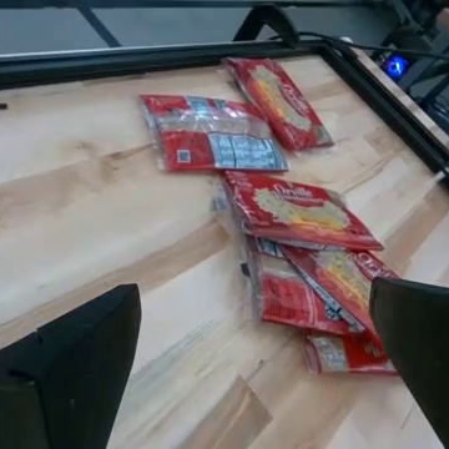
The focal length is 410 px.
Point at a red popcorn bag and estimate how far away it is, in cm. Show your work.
Location: (270, 89)
Edges: (247, 58), (312, 147)
Apparent span = sqrt((312 - 247)^2 + (147 - 58)^2) = 110 px
Real span ≈ 15.5 cm
Depth = focal length * real span / apparent span = 410 * 15.5 / 110 = 57.8 cm
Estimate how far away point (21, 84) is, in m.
0.366
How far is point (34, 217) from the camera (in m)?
0.300
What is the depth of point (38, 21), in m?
1.651
